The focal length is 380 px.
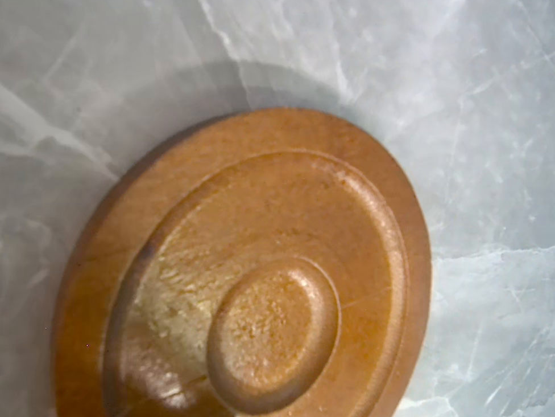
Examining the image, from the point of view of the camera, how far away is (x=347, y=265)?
0.107 m

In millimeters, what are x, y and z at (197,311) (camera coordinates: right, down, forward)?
(-19, 22, 84)

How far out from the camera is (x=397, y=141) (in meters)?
0.125

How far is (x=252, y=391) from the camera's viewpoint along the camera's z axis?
3.76 inches

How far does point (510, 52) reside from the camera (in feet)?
0.490

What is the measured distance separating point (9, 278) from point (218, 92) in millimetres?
59

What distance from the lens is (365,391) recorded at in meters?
0.117

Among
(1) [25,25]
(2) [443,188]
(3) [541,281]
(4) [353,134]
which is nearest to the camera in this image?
(1) [25,25]

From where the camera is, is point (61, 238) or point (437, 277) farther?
point (437, 277)

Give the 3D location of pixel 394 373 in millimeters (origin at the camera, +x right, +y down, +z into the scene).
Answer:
(37, 50, 123)

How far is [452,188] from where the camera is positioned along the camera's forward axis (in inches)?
5.64

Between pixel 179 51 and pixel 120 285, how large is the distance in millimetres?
49

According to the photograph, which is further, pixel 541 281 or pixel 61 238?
pixel 541 281

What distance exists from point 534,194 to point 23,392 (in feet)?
0.631

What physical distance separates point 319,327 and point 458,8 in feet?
0.331

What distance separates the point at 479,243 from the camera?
6.18 inches

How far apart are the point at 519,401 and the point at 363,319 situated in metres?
0.139

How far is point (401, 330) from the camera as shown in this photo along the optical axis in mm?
122

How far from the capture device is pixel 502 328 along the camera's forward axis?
6.94 inches

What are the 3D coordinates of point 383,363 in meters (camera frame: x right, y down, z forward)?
(0.032, 0.045, 0.120)

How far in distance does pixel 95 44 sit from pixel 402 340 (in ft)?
0.369

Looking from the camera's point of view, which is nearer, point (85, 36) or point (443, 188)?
point (85, 36)

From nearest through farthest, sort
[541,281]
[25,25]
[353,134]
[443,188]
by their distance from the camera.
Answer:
1. [25,25]
2. [353,134]
3. [443,188]
4. [541,281]
